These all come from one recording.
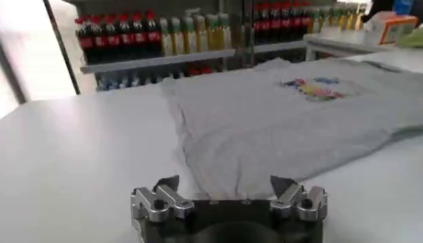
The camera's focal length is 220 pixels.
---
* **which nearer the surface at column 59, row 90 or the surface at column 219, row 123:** surface at column 219, row 123
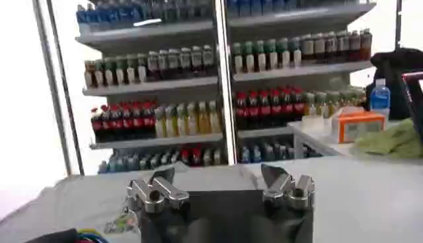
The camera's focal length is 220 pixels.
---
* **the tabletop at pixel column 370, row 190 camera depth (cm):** 44.7
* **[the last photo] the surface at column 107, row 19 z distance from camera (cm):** 141.6
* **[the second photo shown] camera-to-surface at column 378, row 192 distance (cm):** 43.6
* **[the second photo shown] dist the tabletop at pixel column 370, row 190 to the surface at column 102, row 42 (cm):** 163.2
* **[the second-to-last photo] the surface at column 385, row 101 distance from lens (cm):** 40.6
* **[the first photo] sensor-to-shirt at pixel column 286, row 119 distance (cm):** 37.3
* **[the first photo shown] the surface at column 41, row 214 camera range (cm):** 22.5
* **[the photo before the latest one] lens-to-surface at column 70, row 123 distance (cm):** 41.7
